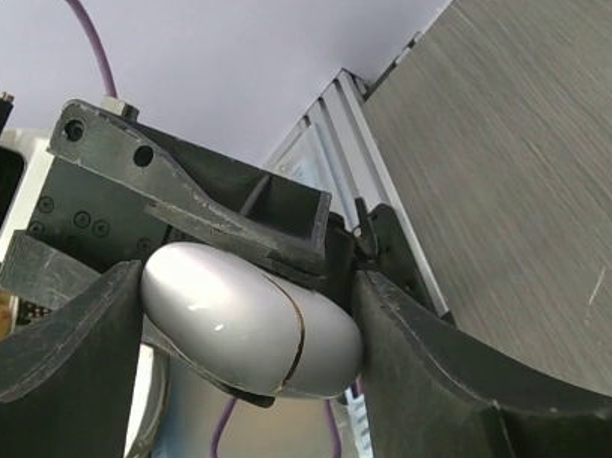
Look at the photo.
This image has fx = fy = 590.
Teleop here, how wide is the white earbud so I can set the jaws?
2.5 cm
How far does the white earbud extend at its longest?
5.2 cm
Depth to the white earbud, please.
12.1 cm
